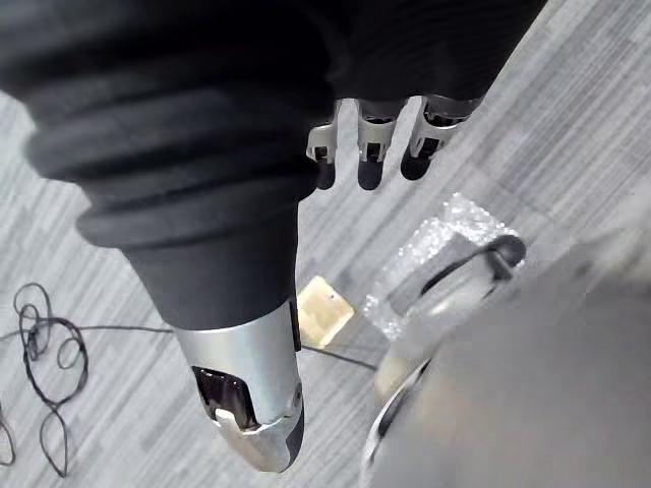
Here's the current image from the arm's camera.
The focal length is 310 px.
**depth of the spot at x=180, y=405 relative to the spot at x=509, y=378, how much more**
~605mm

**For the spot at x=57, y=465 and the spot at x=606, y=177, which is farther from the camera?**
the spot at x=57, y=465

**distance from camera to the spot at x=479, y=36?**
~70mm

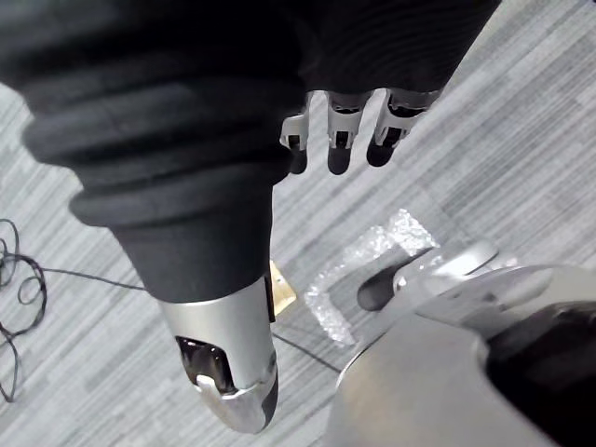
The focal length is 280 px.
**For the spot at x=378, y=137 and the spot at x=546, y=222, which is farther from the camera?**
the spot at x=546, y=222

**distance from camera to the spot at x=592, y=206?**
~495mm

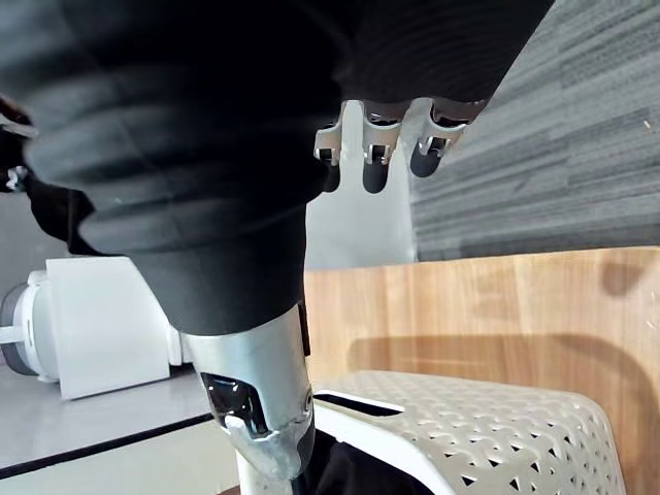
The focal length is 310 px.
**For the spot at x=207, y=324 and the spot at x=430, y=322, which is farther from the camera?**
the spot at x=430, y=322

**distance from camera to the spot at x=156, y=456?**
~347mm

